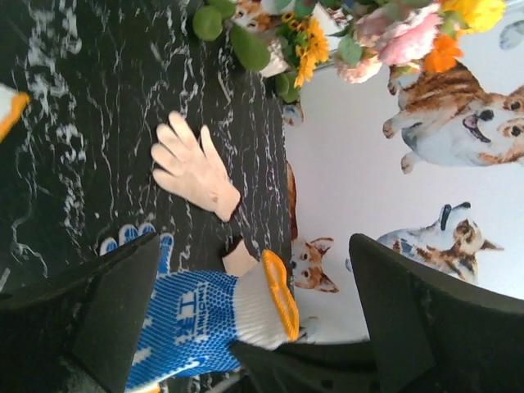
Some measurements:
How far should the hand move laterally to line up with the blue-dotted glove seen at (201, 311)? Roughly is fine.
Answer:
left: 4 centimeters
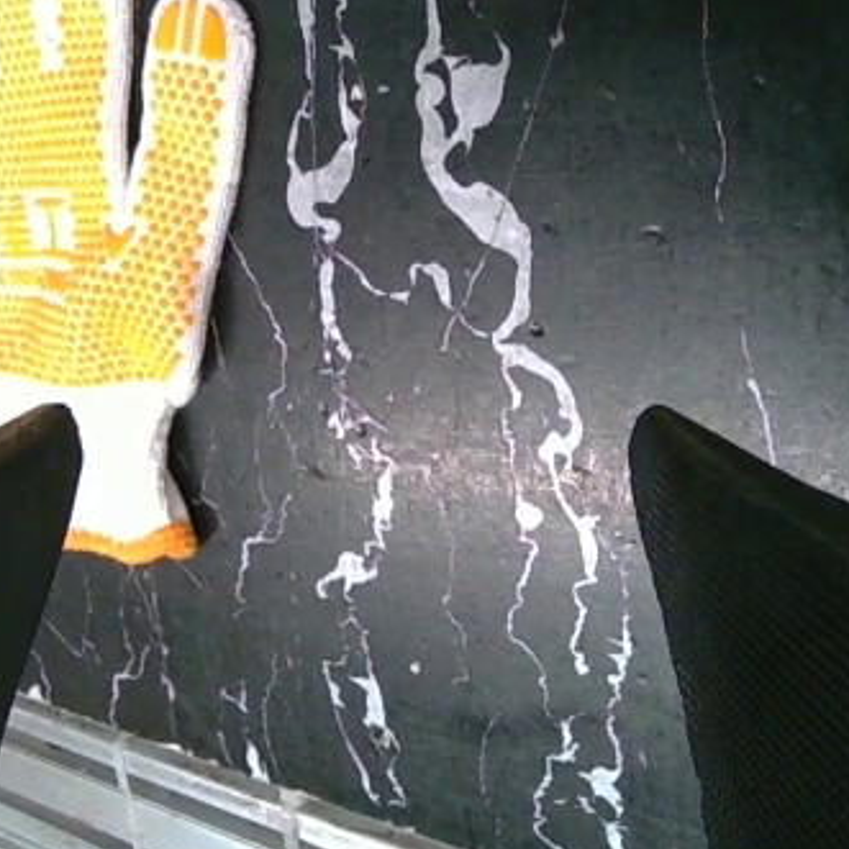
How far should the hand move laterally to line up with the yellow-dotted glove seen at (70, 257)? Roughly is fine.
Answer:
left: 8 centimeters
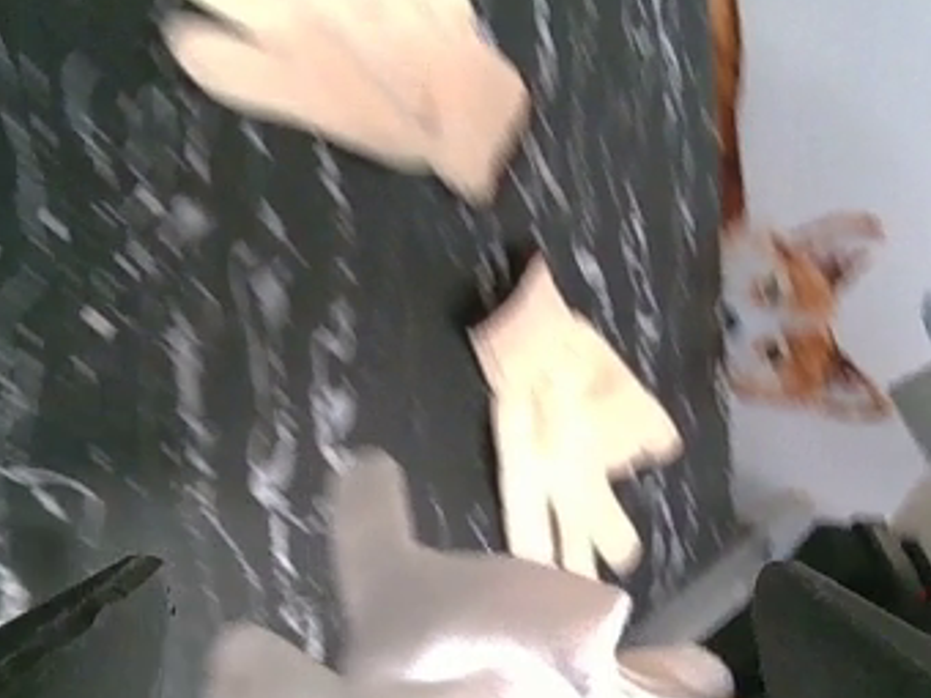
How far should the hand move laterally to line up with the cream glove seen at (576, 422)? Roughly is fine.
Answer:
right: 6 centimeters
